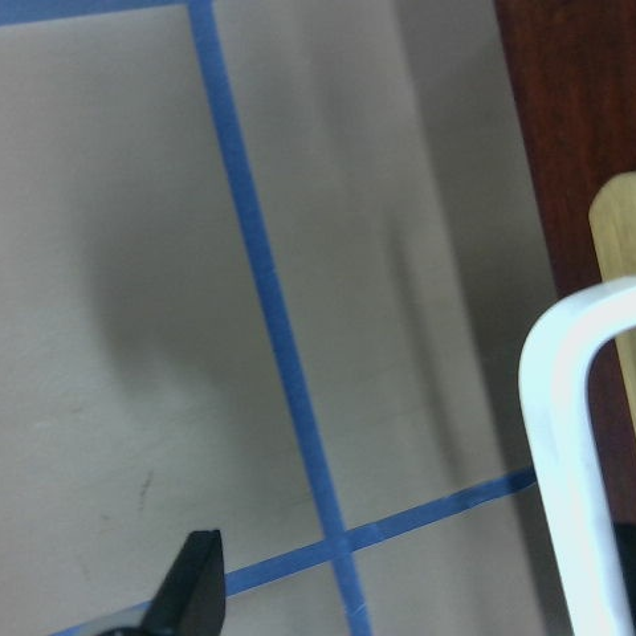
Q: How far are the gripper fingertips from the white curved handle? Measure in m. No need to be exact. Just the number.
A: 0.07
